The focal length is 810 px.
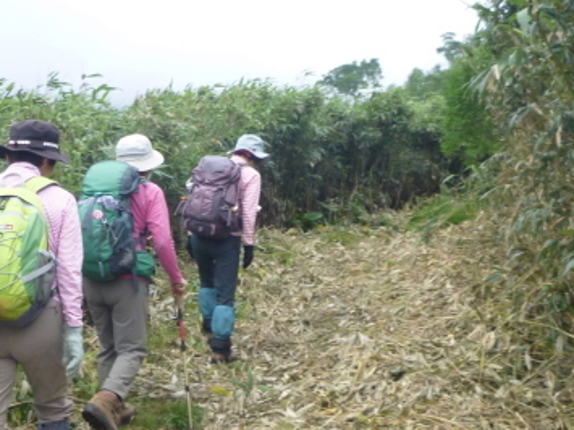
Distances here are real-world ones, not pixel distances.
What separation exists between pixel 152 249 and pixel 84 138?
2932 millimetres

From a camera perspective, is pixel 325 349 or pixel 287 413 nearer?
pixel 287 413

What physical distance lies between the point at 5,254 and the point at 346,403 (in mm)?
2666

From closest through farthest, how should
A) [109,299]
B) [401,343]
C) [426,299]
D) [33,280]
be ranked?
1. [33,280]
2. [109,299]
3. [401,343]
4. [426,299]

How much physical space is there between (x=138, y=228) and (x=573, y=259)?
103 inches

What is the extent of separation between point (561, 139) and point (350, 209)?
9.59m

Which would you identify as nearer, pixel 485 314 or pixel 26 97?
pixel 485 314

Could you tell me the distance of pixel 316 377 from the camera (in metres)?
6.13

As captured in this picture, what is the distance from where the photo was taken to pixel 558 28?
456 centimetres

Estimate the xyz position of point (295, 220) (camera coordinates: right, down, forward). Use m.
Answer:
(0.11, 0.09, 13.56)

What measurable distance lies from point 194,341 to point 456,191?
5547 millimetres

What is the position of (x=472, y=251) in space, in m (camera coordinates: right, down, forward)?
(1.68, 0.33, 7.71)

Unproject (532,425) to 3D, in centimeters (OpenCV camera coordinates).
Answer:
(127, 111, 446)

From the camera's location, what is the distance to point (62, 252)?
12.6ft

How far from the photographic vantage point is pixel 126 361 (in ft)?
16.8

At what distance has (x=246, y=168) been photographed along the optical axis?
22.6 ft

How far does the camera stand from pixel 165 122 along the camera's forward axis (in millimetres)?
9804

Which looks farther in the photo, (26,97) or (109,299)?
(26,97)

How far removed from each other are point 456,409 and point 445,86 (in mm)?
6985

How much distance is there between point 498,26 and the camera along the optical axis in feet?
19.1

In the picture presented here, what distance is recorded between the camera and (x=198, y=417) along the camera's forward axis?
555 centimetres

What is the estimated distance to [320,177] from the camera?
14214 millimetres

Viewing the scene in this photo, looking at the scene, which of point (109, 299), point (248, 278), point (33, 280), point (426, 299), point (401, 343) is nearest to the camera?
point (33, 280)
